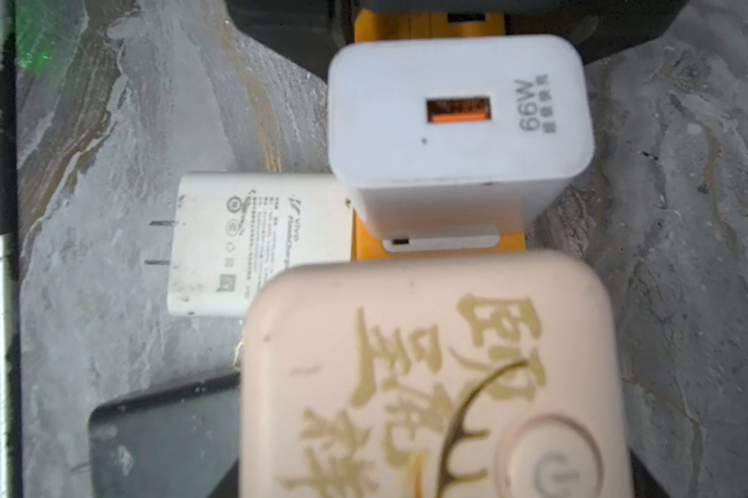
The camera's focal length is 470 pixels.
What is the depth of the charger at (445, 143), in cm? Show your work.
True size ≈ 4.3 cm
Edges: (329, 148), (592, 137)
Apparent size = sqrt((592 - 329)^2 + (148 - 137)^2) = 263 px
Distance = focal length * true size / apparent size = 470 * 4.3 / 263 = 7.7 cm
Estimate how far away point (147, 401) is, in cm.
14.3
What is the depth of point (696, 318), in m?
0.166
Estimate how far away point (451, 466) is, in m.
0.062
